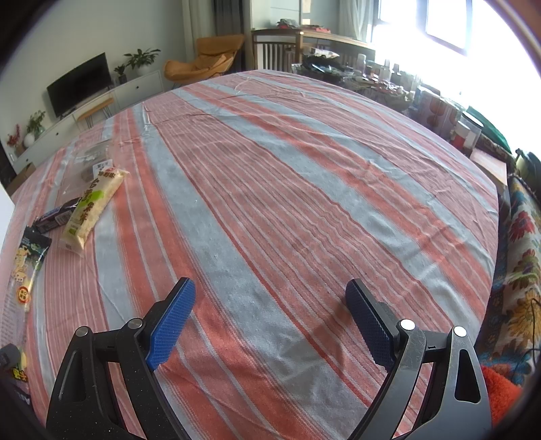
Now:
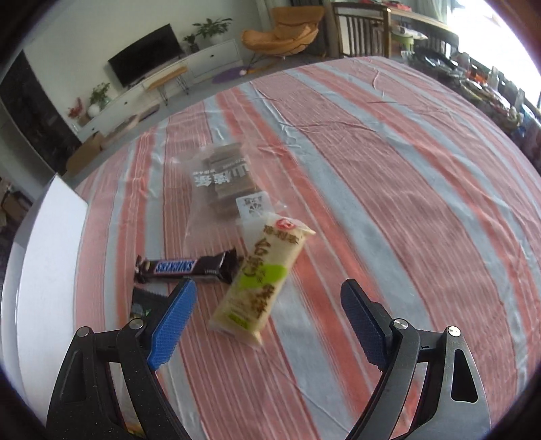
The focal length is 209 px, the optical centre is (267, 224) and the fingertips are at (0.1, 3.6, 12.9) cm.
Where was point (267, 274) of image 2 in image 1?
[91, 197]
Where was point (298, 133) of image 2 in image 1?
[152, 127]
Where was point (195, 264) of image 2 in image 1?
[62, 206]
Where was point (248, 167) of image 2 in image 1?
[108, 149]
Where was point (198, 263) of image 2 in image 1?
[63, 205]
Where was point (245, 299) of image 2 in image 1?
[78, 215]
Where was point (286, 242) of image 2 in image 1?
[107, 177]
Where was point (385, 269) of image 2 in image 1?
[176, 189]
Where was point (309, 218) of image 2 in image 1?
[134, 171]
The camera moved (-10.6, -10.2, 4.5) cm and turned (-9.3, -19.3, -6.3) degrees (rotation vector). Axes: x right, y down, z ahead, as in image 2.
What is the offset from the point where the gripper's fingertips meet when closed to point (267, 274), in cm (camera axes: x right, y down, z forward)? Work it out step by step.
Same point in image 1: (91, 197)
Lens distortion: too large to triangulate
Depth by eye: about 13.8 cm
Right of the camera = (x - centre x) * depth / focal length = (267 - 267) * 13.8 / 209 = 0.0 cm
Down from the camera = (y - centre y) * depth / focal length = (274 - 224) * 13.8 / 209 = 3.3 cm
From the fingertips = (right, down, depth) - fingertips = (0.0, 3.3, 13.8) - (0.1, 3.6, 12.9) = (-0.1, -0.3, 0.9) cm
Is that point where the fingertips would close? maybe
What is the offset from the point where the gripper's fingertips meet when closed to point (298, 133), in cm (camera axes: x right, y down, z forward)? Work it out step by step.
Same point in image 1: (152, 127)
Lens distortion: too large to triangulate
Depth by eye: about 23.7 cm
Right of the camera: about 3.8 cm
Down from the camera: about -11.2 cm
From the fingertips = (right, down, depth) - fingertips = (3.8, -11.2, 23.7) - (0.1, 3.6, 12.9) = (3.7, -14.8, 10.8) cm
Is that point where the fingertips would close? no
